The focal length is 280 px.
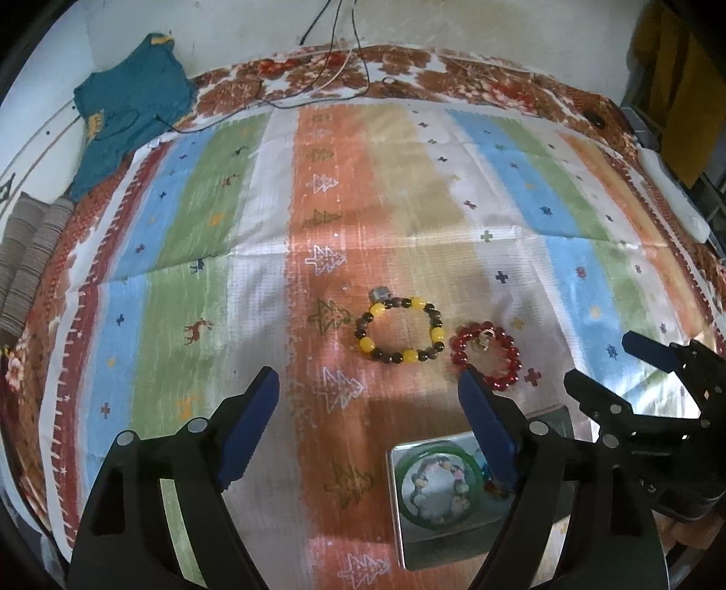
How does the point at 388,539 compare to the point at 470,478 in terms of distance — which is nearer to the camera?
the point at 388,539

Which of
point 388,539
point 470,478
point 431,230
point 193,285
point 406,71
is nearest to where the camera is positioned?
point 388,539

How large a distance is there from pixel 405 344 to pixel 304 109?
506 millimetres

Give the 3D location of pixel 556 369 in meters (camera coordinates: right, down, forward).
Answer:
(0.198, 0.073, 0.237)

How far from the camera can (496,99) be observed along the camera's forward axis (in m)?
0.569

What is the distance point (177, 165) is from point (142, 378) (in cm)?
39.1

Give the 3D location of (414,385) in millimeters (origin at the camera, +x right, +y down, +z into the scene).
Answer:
(41, 75, 234)

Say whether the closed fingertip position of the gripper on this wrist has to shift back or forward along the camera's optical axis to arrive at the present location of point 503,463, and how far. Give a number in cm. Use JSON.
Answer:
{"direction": "back", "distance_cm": 6.0}

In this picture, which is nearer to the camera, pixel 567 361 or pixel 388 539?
pixel 388 539

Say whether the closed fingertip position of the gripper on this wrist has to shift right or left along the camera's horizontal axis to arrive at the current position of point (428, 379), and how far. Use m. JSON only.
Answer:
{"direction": "right", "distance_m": 0.054}

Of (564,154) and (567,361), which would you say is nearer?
(567,361)

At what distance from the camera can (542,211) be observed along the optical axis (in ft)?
1.149

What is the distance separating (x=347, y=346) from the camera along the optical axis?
0.809 ft

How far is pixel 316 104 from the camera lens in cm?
47.9

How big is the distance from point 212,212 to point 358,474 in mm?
354

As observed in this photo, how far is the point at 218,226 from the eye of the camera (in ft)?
1.019

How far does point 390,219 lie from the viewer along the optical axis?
32.2cm

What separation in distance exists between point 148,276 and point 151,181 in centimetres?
24.9

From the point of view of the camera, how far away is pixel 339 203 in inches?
13.18

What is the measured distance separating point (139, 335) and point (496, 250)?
16.92 inches

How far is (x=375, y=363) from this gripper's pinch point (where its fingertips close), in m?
0.113

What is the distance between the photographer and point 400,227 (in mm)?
317

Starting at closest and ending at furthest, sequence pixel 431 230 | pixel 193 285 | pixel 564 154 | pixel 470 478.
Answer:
pixel 470 478 → pixel 193 285 → pixel 431 230 → pixel 564 154

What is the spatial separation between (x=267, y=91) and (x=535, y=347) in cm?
75.6

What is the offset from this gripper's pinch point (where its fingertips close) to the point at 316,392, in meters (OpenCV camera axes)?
(-0.042, 0.043, 0.090)

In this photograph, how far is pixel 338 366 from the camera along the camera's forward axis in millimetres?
236

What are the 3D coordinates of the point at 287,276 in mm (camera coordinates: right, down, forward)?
(-82, -23, 277)
